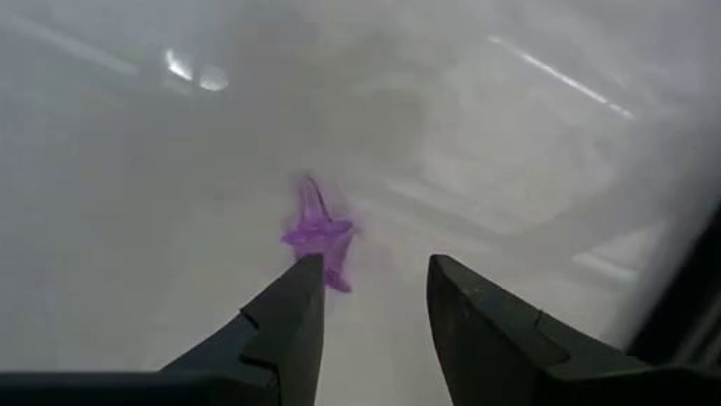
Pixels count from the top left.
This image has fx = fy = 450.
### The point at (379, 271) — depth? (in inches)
Approximately 6.5 inches.

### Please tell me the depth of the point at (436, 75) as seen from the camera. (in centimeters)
Approximately 14.7 centimeters.

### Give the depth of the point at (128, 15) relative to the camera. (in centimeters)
Approximately 12.3 centimeters.

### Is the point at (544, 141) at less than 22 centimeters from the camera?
Yes.

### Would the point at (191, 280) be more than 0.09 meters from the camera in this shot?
Yes.

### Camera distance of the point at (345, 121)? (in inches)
Approximately 5.7 inches.

